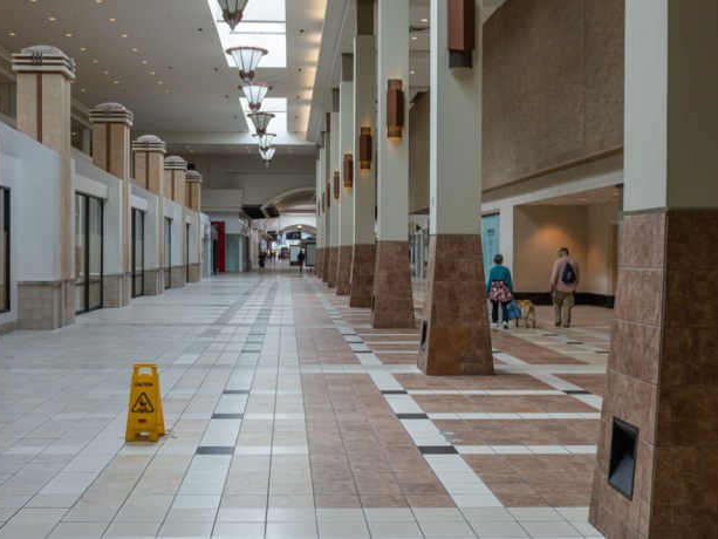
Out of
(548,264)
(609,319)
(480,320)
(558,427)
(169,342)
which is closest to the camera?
(558,427)

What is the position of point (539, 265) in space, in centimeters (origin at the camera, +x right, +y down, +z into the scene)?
(484, -11, 2066)

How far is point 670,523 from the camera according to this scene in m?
3.31

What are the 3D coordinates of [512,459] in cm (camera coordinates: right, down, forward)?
(100, 124, 499)

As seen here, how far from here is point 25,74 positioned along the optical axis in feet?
42.9

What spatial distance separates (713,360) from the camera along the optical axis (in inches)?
134

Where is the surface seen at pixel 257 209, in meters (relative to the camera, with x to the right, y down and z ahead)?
(-7.35, -4.35, 54.40)

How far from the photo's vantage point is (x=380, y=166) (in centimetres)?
1375

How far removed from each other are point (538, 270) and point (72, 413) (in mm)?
16158

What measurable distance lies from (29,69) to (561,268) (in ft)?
32.8

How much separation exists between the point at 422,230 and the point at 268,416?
32.4 metres

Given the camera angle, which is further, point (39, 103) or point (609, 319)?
point (609, 319)

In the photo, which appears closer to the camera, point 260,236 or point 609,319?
point 609,319

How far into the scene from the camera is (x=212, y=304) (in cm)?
1937

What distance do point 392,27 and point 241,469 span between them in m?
10.3

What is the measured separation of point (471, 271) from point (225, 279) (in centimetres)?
2894

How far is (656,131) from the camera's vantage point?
347 cm

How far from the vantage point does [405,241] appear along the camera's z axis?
44.3ft

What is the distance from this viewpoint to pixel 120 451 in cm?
504

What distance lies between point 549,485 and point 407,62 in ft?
32.5

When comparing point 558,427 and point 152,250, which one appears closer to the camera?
point 558,427

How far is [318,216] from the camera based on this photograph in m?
41.2

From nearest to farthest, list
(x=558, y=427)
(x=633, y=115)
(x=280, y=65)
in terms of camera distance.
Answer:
(x=633, y=115) < (x=558, y=427) < (x=280, y=65)
